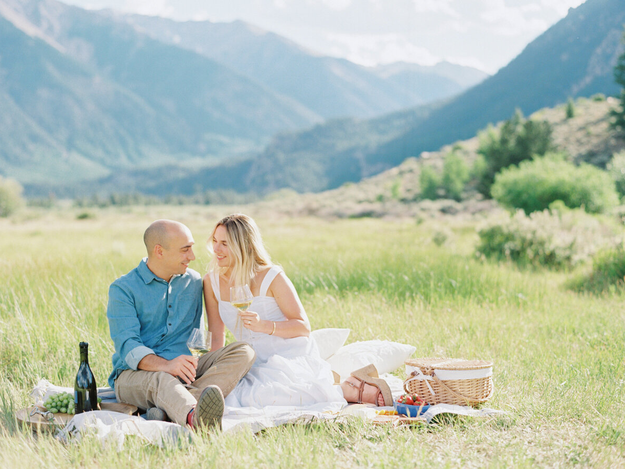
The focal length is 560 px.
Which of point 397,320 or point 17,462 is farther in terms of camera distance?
point 397,320

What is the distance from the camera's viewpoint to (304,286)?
9930mm

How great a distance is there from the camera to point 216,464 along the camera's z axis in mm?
3447

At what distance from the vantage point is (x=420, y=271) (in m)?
10.5

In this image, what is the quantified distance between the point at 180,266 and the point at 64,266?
6.80m

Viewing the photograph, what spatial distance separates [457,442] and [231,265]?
2.29 m

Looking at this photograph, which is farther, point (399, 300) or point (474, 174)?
point (474, 174)

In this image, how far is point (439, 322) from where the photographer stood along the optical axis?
7587 millimetres

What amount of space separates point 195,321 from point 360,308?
355 centimetres

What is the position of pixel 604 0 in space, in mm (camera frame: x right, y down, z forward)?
(5512, -4414, 10646)

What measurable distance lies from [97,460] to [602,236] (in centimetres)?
1575

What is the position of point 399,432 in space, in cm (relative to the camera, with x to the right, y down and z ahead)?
(60, 138, 393)

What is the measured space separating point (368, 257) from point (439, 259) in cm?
151

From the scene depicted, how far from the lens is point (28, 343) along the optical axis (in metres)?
6.20

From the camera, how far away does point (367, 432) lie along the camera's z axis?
4082 mm

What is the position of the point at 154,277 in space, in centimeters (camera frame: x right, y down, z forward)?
(-128, 35, 458)

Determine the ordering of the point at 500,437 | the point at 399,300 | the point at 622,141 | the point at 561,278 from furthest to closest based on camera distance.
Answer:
the point at 622,141
the point at 561,278
the point at 399,300
the point at 500,437

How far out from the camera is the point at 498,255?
1499 centimetres

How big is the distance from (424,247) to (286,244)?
5.08 m

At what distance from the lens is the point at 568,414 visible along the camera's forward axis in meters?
4.55

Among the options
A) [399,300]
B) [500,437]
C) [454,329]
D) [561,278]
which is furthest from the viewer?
[561,278]

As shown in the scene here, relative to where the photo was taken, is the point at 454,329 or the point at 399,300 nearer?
the point at 454,329

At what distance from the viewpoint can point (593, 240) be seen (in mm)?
14796
